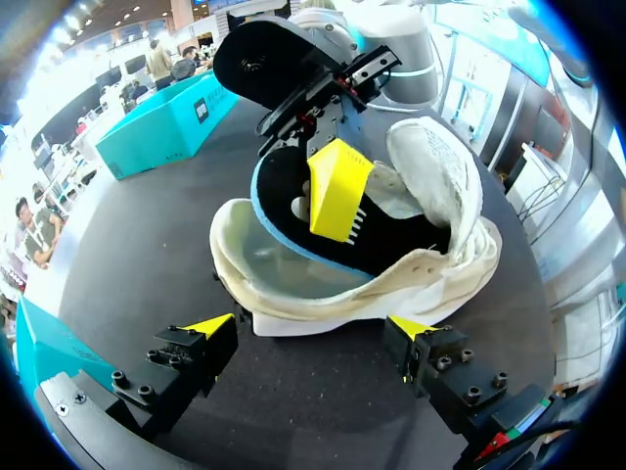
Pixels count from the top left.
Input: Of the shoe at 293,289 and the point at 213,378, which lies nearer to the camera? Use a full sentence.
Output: Looking at the shoe at 293,289 and the point at 213,378, what sits nearer the lens is the point at 213,378.
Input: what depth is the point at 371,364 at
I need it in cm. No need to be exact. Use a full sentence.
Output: The range from the camera to the point at 371,364 is 16 cm.
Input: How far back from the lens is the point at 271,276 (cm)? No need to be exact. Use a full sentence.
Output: The camera is separated from the point at 271,276 by 12 cm.
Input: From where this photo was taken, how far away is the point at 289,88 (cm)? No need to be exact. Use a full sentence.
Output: The point at 289,88 lies at roughly 12 cm from the camera.
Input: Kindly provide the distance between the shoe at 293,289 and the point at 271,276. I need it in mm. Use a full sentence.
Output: The straight-line distance between the shoe at 293,289 and the point at 271,276 is 15 mm.
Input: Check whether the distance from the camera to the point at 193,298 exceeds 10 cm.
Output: yes
